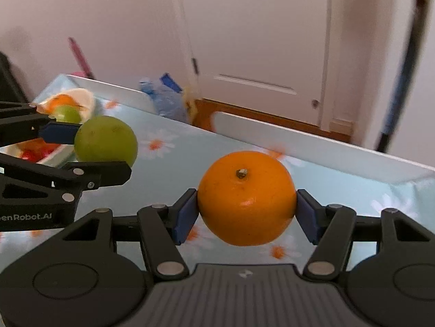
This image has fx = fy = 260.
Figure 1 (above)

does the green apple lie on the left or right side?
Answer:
left
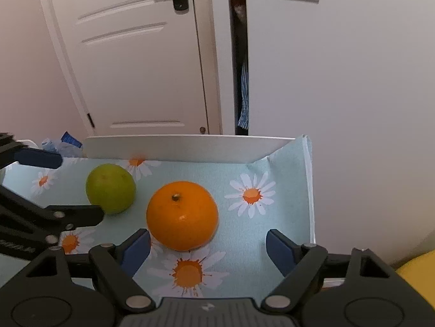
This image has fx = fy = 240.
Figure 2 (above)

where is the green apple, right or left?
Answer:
left
